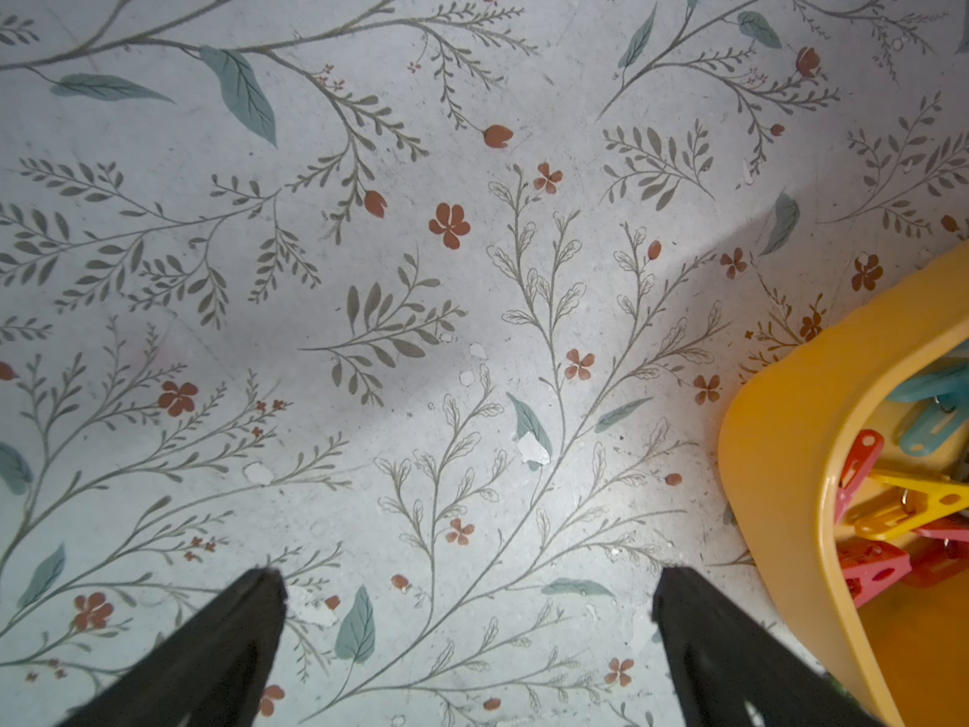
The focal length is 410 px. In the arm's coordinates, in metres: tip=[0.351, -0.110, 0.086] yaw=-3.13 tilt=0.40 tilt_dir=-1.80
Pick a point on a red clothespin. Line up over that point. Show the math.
Red clothespin: at (876, 563)
Going straight down, the gripper lands at: (469, 466)
Gap right in the image ≈ 0.185 m
Gap up in the image ≈ -0.043 m
Image right, in the arm's axes = (cos(yaw), sin(yaw)) = (cos(-3.13), sin(-3.13)) = (-1.000, -0.012)
Image up, in the arm's axes = (-sin(yaw), cos(yaw)) = (0.012, -1.000)
Move = gap right * image right + gap up * image up = 0.185 * (-1.000, -0.012) + (-0.043) * (0.012, -1.000) = (-0.186, 0.041) m
New position = tip + move = (0.351, -0.110) + (-0.186, 0.041) = (0.165, -0.069) m
Length of the move = sqrt((-0.186)^2 + 0.041^2) = 0.190 m
Lined up before the move (within 0.02 m)? 0.190 >= 0.02, so no
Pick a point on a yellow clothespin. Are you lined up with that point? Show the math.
Yellow clothespin: at (920, 500)
Going straight down, the gripper lands at: (469, 466)
Gap right in the image ≈ 0.205 m
Gap up in the image ≈ -0.017 m
Image right, in the arm's axes = (cos(yaw), sin(yaw)) = (cos(-3.13), sin(-3.13)) = (-1.000, -0.012)
Image up, in the arm's axes = (-sin(yaw), cos(yaw)) = (0.012, -1.000)
Move = gap right * image right + gap up * image up = 0.205 * (-1.000, -0.012) + (-0.017) * (0.012, -1.000) = (-0.205, 0.015) m
New position = tip + move = (0.351, -0.110) + (-0.205, 0.015) = (0.146, -0.095) m
Length of the move = sqrt((-0.205)^2 + 0.015^2) = 0.206 m
Lined up (within 0.02 m)? 0.206 >= 0.02, so no
